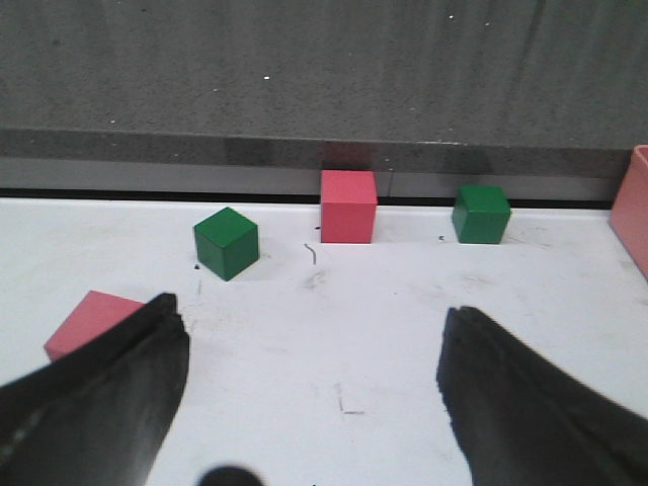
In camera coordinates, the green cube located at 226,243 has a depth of 0.485 m.
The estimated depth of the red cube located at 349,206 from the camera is 0.528 m.
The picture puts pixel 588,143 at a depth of 0.573 m.
